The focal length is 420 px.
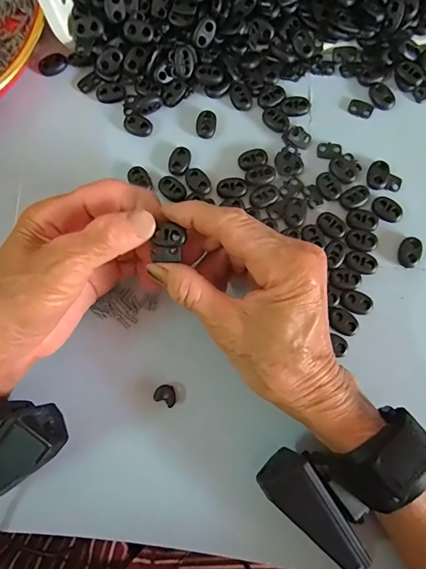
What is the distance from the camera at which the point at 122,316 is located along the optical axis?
286 millimetres

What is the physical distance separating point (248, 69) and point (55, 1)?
142 mm

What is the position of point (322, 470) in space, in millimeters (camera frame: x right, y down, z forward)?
(62, 105, 236)

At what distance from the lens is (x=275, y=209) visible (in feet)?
0.98

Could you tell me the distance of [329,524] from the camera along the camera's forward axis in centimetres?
23.6

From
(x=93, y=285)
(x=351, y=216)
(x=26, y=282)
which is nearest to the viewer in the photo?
(x=26, y=282)

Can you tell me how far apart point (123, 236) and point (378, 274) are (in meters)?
0.18

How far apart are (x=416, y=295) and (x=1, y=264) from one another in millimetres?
259

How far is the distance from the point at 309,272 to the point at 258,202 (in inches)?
4.23

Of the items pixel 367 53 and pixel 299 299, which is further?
pixel 367 53

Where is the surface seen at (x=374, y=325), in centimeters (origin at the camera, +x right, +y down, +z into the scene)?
(10.9, 2.8, 28.0)

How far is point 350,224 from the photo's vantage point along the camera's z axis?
294 millimetres

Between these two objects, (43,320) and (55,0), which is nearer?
(43,320)

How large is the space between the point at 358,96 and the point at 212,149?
118mm

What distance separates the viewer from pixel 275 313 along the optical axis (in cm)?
21.1

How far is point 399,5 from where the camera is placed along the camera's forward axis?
0.29 metres

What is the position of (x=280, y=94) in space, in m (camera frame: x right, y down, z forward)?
(0.051, -0.143, 0.314)

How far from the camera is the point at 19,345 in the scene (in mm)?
220

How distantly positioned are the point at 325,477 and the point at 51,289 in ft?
0.59

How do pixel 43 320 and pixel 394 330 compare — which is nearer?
pixel 43 320

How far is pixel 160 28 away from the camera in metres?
0.30

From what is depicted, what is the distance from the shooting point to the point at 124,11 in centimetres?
30.1

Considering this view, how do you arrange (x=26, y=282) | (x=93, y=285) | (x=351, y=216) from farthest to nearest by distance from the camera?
(x=351, y=216) → (x=93, y=285) → (x=26, y=282)
